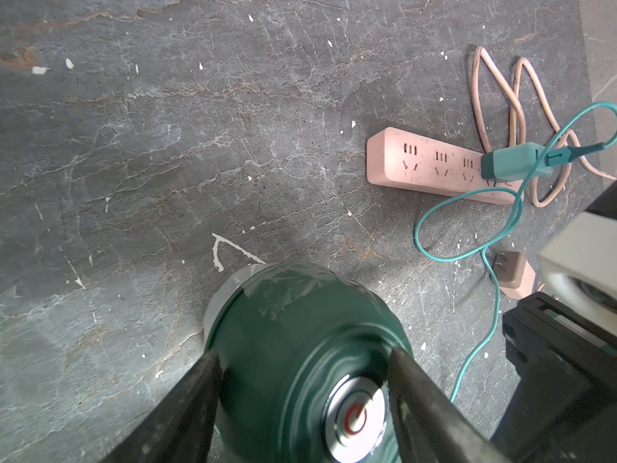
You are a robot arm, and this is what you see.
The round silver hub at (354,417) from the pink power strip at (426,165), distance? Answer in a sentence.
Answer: The vector from the round silver hub at (354,417) to the pink power strip at (426,165) has a length of 21.2 centimetres.
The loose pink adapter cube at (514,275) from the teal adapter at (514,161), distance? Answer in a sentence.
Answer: The vector from the loose pink adapter cube at (514,275) to the teal adapter at (514,161) has a length of 13.6 centimetres.
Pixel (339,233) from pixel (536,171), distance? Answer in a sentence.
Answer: The vector from pixel (339,233) to pixel (536,171) has a length of 20.1 centimetres.
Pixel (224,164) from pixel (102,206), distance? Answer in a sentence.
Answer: The vector from pixel (224,164) to pixel (102,206) has a length of 7.6 centimetres.
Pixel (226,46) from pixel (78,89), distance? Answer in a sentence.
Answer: The vector from pixel (226,46) to pixel (78,89) has a length of 9.7 centimetres.
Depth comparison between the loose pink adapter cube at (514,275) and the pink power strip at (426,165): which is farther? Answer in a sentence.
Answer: Between the loose pink adapter cube at (514,275) and the pink power strip at (426,165), the greater distance from the camera belongs to the loose pink adapter cube.
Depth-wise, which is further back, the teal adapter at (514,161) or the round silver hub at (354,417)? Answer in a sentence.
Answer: Of the teal adapter at (514,161) and the round silver hub at (354,417), the one with the larger depth is the teal adapter.
